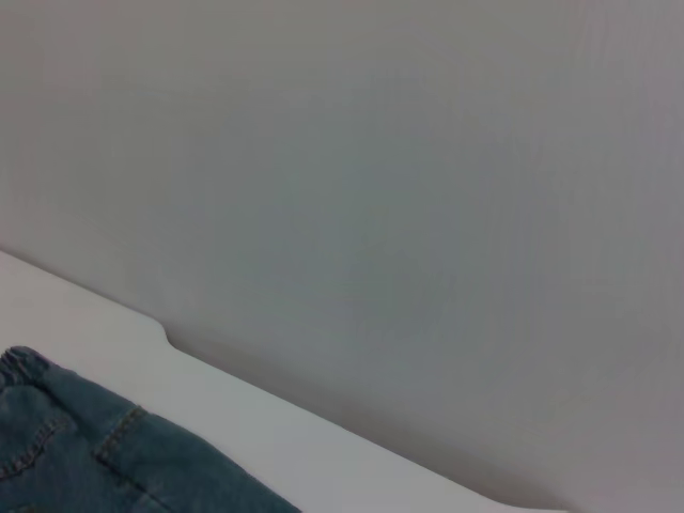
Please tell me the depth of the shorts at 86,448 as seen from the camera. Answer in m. 0.426
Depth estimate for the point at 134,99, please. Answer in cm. 53.6
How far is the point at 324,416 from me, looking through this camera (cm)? 51.0
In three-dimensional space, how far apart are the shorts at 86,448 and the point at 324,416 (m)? 0.174
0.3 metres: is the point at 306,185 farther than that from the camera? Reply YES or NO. YES
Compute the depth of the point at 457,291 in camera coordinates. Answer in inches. 15.9
